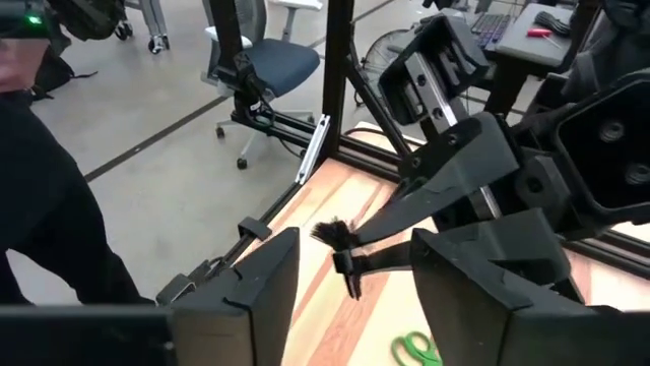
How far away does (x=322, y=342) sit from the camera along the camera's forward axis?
1.498 feet

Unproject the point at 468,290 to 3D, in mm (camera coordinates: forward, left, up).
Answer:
(69, -30, -22)

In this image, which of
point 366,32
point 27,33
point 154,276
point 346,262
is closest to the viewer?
point 346,262

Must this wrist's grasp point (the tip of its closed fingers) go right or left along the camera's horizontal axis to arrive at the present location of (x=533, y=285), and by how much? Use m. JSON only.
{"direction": "right", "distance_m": 0.032}

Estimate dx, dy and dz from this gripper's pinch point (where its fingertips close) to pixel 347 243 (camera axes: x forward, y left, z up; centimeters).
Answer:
(4.5, 0.0, -0.9)

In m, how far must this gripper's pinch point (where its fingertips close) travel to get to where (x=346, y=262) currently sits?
0.048

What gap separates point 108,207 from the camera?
1692mm

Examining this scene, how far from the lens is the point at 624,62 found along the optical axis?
0.164 metres

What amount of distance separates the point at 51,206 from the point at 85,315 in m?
0.839

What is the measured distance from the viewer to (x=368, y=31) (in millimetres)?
3471

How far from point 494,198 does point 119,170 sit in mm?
2171

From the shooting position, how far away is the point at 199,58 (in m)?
3.023

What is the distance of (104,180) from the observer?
1.838 m

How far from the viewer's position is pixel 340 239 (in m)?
0.156

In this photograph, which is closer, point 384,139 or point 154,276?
point 384,139

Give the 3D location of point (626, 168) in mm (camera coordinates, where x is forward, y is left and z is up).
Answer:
(130, -120, 6)

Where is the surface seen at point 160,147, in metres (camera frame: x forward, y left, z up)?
(2.072, 1.038, 0.230)

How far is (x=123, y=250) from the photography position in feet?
4.966

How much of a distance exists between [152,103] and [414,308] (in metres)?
2.543

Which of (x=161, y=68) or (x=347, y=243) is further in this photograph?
(x=161, y=68)

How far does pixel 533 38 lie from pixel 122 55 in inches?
129.46

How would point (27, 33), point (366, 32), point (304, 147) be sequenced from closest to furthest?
point (27, 33)
point (304, 147)
point (366, 32)

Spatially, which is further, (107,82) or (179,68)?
(179,68)

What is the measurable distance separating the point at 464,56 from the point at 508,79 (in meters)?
1.003

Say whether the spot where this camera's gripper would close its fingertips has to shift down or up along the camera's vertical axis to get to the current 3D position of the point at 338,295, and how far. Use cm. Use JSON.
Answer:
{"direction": "down", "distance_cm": 15.3}

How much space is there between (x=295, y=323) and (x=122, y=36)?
374.1cm

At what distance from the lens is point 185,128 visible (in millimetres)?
2228
